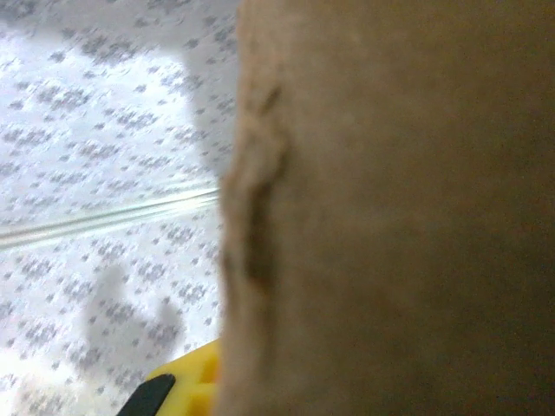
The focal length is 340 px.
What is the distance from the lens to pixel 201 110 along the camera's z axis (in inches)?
18.19

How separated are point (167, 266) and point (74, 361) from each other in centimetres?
21.6

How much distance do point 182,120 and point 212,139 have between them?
2.90 inches

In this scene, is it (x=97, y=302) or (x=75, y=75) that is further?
(x=97, y=302)

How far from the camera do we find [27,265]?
2.006ft

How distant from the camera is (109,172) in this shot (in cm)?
53.8

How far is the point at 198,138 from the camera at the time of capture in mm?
522

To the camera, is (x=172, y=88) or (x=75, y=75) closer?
(x=75, y=75)

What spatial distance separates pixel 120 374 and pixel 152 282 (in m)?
0.16

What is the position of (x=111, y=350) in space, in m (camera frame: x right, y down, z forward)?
(-0.291, 0.247, 0.583)

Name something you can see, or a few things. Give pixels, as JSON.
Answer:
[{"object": "cardboard", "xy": [390, 208]}]

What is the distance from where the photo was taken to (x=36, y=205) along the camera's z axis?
0.56m

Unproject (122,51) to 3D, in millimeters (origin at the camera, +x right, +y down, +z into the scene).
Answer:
(-158, -159, 340)

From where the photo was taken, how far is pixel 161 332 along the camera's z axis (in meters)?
0.60

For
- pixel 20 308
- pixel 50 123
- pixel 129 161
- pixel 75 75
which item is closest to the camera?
pixel 75 75

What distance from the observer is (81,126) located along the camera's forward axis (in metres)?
0.42

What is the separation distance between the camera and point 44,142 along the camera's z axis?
0.43 m

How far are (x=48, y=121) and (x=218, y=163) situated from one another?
272 mm
